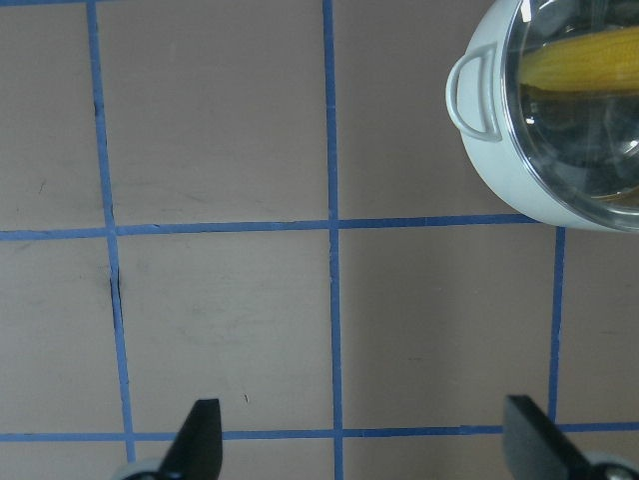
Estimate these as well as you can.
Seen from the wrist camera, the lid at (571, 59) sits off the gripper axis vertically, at 184mm up.
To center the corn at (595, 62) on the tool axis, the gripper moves 213mm right and 181mm up.
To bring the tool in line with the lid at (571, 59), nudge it right.
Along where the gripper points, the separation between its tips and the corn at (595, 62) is 237mm.
